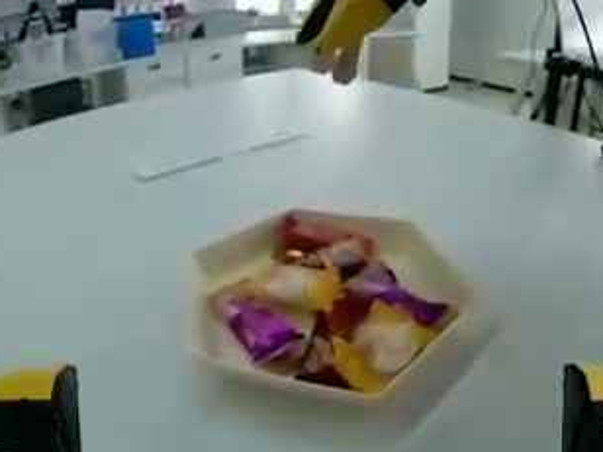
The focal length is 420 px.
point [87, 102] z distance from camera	115.0 in
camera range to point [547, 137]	26.5 in
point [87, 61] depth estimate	83.0 in
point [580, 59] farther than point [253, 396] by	17.8 in
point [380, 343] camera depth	9.6 in
